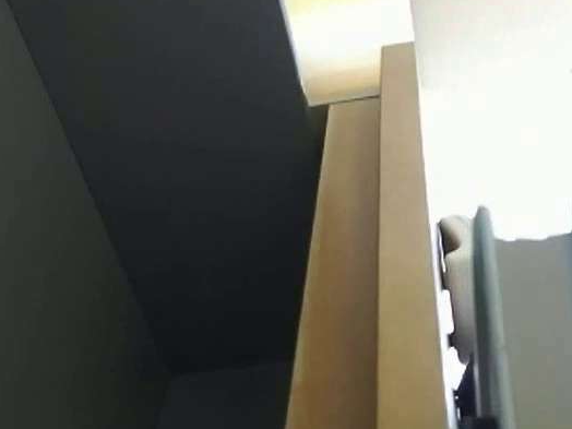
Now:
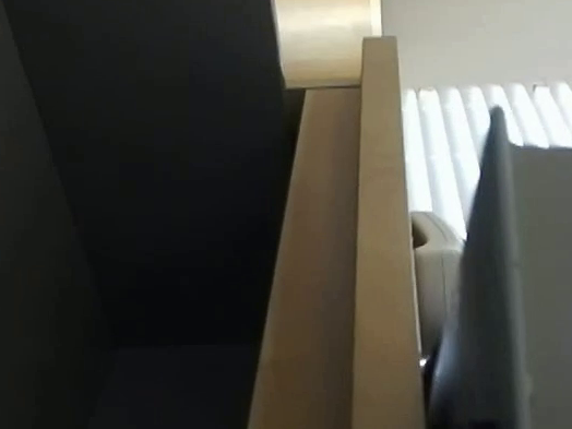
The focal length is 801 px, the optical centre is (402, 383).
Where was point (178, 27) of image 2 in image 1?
[197, 58]
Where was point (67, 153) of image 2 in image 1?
[104, 191]
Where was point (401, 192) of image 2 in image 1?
[422, 203]
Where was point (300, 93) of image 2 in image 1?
[323, 109]
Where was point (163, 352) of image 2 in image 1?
[214, 375]
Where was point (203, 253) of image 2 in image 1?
[243, 276]
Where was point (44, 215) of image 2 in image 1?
[87, 254]
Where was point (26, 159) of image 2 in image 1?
[65, 202]
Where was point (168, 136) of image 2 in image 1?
[198, 165]
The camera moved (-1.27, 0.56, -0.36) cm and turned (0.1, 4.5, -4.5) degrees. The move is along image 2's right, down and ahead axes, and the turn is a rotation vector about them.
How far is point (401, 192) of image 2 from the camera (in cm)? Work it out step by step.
In image 1: (422, 203)
Lens distortion: small
Without the rotation = (422, 203) rotated by (-0.1, -4.5, 4.5) degrees = (373, 204)
Shift in x = 373 - 401 = -28 px
Pixels from centre = 373 - 402 = -29 px
Depth = (focal length * move right - pixels from centre * move ahead) / shift = (801 * (-1.27) - (-29) * (-0.36)) / (-28) = (-1017.27 - 10.44) / (-28) = -1027.71 / (-28) = 36.7 cm
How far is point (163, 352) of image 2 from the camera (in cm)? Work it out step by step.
In image 1: (214, 375)
Lens distortion: small
Without the rotation = (214, 375) rotated by (-0.1, -4.5, 4.5) degrees = (147, 359)
Shift in x = 147 - 163 = -16 px
Pixels from centre = 147 - 402 = -255 px
Depth = (focal length * move right - pixels from centre * move ahead) / shift = (801 * (-1.27) - (-255) * (-0.36)) / (-16) = (-1017.27 - 91.8) / (-16) = -1109.07 / (-16) = 69.3 cm
